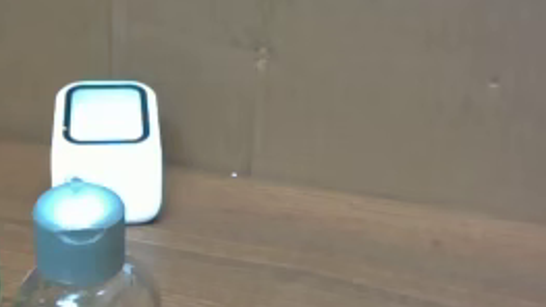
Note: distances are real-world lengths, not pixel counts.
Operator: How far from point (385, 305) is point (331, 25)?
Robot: Straight line: 0.248 m.
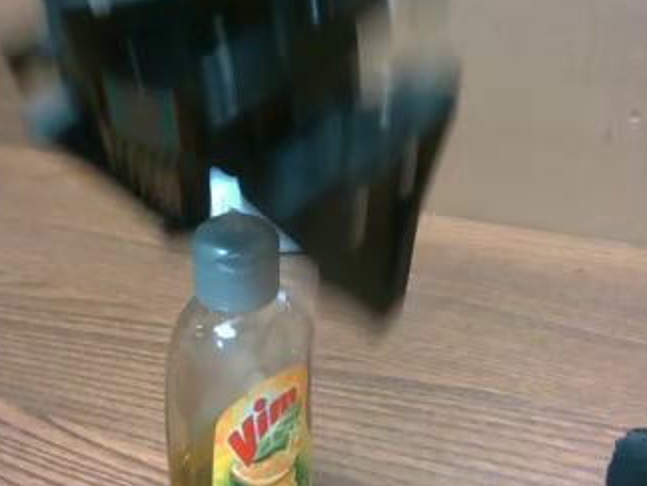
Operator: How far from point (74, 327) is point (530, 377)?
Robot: Straight line: 0.311 m.
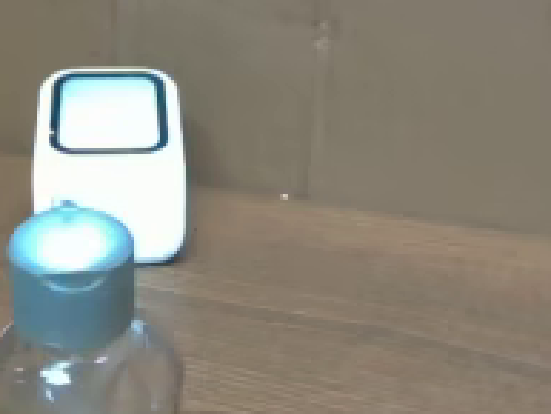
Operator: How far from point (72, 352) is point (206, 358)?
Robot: Straight line: 0.250 m.
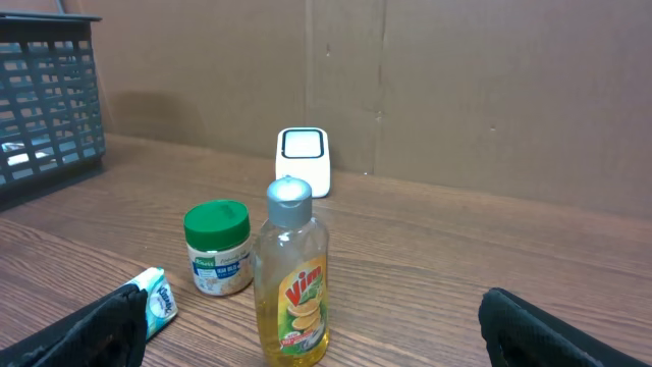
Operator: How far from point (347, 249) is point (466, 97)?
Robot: Straight line: 0.320 m.
